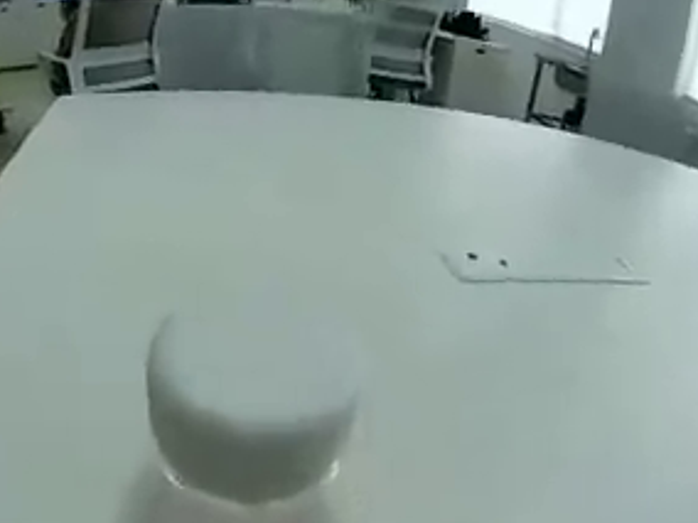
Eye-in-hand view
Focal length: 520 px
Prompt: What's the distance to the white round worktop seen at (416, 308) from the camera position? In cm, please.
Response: 40.1

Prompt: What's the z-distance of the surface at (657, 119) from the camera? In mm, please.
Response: 2539

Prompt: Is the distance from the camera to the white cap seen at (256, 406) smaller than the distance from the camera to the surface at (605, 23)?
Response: yes

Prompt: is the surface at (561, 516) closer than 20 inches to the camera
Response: yes

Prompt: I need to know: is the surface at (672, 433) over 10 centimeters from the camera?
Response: yes

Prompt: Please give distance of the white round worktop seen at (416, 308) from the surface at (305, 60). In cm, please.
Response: 77.8

